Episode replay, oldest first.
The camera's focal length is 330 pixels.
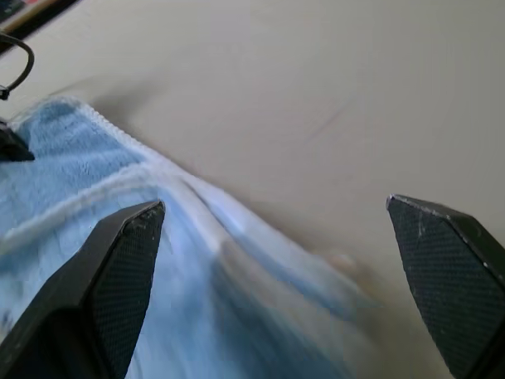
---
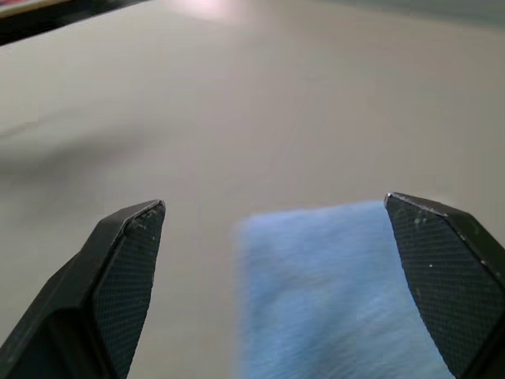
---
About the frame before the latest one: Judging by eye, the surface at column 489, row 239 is 69 millimetres from the camera.
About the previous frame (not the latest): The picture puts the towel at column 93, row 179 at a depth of 191 millimetres.
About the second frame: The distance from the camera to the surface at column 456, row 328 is 71 millimetres.
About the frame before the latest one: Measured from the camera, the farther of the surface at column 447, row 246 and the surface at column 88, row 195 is the surface at column 88, row 195.
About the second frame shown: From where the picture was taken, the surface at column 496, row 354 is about 63 millimetres away.
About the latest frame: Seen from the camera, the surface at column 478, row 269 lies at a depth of 65 millimetres.
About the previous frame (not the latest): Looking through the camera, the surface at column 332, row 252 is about 129 millimetres away.
